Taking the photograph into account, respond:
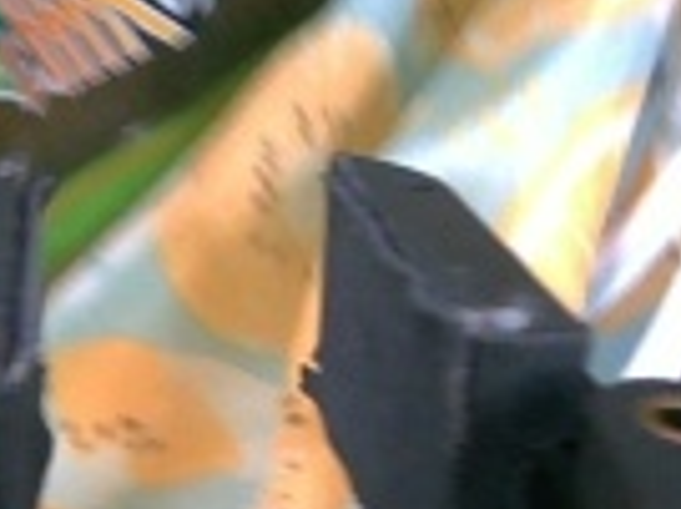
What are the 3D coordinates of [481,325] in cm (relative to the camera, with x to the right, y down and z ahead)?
(0.9, 0.5, 8.0)

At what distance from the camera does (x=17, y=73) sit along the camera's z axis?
163 mm

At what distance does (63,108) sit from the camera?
0.169 meters

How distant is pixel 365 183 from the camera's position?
10.1cm

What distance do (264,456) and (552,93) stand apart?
0.069 metres

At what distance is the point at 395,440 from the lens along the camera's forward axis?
9.1 centimetres

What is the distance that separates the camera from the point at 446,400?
8.2 cm

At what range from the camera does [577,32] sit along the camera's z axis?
170 millimetres

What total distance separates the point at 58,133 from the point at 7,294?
0.332 ft

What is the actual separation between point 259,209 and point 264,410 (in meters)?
0.032

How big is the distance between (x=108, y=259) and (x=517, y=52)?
0.069m

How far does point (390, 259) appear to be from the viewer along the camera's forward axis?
8.9cm

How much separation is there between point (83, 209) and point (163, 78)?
26 mm

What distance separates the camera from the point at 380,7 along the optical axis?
17.9 cm

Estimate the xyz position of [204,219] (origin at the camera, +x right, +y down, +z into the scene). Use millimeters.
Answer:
(-21, -5, 170)

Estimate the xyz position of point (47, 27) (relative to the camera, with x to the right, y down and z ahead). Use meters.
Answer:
(-0.045, -0.035, 0.163)

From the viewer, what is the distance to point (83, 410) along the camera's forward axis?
0.547 ft
